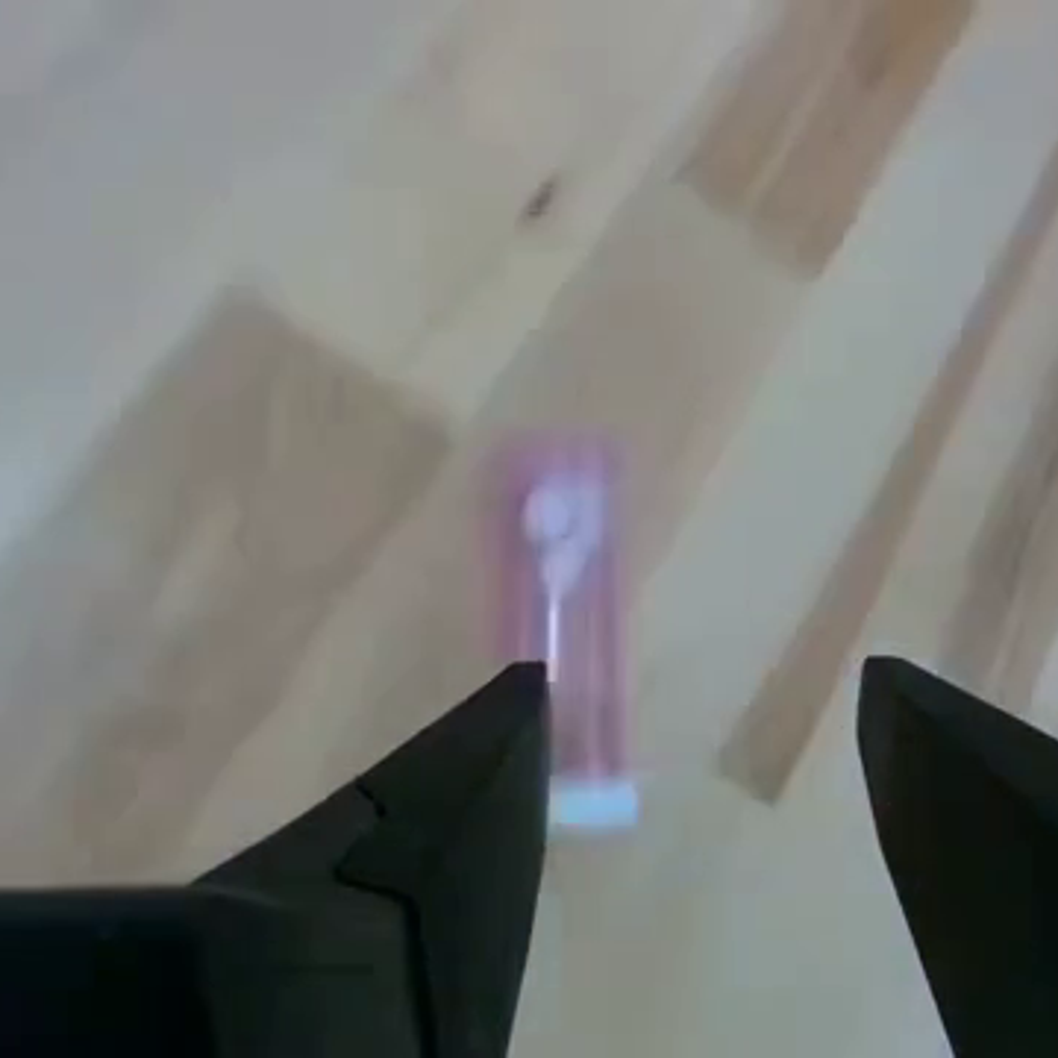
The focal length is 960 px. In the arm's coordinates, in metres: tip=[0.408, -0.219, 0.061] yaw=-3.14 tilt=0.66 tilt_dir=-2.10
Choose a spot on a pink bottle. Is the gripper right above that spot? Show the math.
Pink bottle: pixel (568, 624)
Going straight down, the gripper lands at: (537, 716)
Gap right in the picture ≈ 0.005 m
Gap up in the picture ≈ 0.016 m
Picture right, in the arm's axes = (cos(yaw), sin(yaw)) = (cos(-3.14), sin(-3.14)) = (-1.000, -0.002)
Picture up, in the arm's axes = (-sin(yaw), cos(yaw)) = (0.002, -1.000)
Move = gap right × picture right + gap up × picture up = 0.005 × (-1.000, -0.002) + 0.016 × (0.002, -1.000) = (-0.005, -0.016) m
New position = tip + move = (0.408, -0.219) + (-0.005, -0.016) = (0.403, -0.235) m
Distance to move = √((-0.005)² + (-0.016)²) = 0.017 m
Lined up (within 0.02 m)? 0.017 < 0.02, so yes
